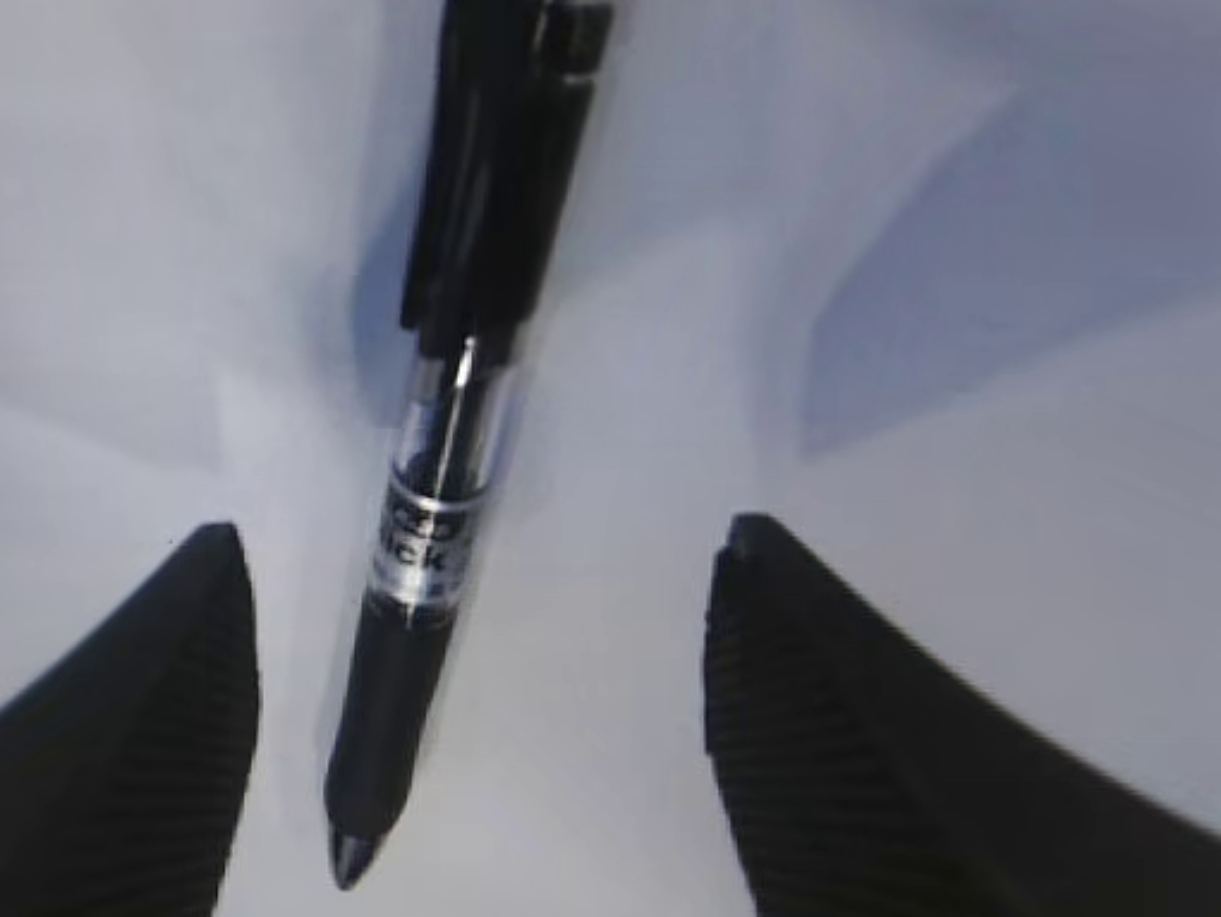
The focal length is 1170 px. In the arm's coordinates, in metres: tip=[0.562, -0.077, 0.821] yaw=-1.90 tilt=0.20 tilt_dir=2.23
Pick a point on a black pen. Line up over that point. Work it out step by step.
Black pen: at (477, 331)
Spot straight below the gripper: (482, 467)
Error right in the image ≈ -0.001 m
Error up in the image ≈ 0.018 m
Image right, in the arm's axes = (cos(yaw), sin(yaw)) = (cos(-1.90), sin(-1.90)) = (-0.323, -0.946)
Image up, in the arm's axes = (-sin(yaw), cos(yaw)) = (0.946, -0.323)
Move = error right × image right + error up × image up = -0.001 × (-0.323, -0.946) + 0.018 × (0.946, -0.323) = (0.017, -0.005) m
New position = tip + move = (0.562, -0.077) + (0.017, -0.005) = (0.579, -0.082) m
Distance to move = √(0.017² + (-0.005)²) = 0.018 m
Lined up to begin with (within 0.02 m)? 0.018 < 0.02, so yes
